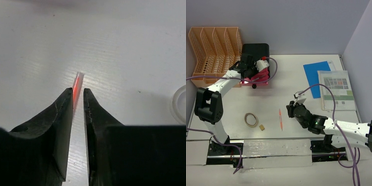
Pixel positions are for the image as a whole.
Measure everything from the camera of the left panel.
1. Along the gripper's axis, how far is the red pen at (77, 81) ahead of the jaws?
8.4 cm.
